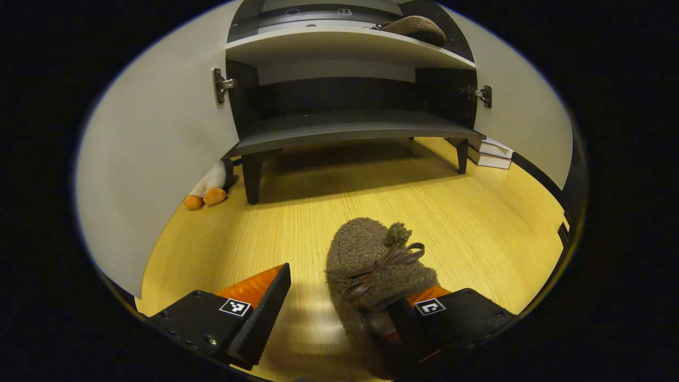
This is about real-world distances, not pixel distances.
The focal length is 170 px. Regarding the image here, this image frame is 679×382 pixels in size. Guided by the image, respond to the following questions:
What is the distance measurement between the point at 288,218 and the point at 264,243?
6.0 centimetres

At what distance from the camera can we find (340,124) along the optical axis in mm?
253

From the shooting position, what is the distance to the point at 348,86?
407mm

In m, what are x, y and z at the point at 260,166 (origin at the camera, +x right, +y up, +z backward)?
(-0.134, 0.047, -0.267)

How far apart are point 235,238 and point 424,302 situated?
25.6 cm

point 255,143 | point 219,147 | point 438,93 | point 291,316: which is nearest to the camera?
point 291,316

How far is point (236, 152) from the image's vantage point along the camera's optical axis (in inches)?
7.92

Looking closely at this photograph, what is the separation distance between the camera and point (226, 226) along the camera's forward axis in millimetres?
239

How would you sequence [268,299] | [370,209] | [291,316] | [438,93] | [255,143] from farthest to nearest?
[438,93]
[370,209]
[255,143]
[291,316]
[268,299]

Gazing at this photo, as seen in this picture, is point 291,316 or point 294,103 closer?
point 291,316

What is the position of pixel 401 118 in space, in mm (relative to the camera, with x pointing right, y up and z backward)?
(119, 159, -289)

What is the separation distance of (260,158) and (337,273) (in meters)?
0.227

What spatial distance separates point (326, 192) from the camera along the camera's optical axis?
30.1 centimetres

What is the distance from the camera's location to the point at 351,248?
15.1 cm

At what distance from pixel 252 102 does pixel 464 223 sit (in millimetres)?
498

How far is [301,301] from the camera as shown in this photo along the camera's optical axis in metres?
0.144

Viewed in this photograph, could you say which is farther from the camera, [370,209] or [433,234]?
[370,209]

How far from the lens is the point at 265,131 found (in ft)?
0.824

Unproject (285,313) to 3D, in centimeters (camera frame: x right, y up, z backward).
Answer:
(-5.7, -14.7, -12.9)

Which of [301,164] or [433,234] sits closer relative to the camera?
[433,234]

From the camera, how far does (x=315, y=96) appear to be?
16.18 inches

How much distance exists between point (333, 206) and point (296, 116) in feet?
0.805

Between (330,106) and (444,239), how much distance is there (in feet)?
1.479
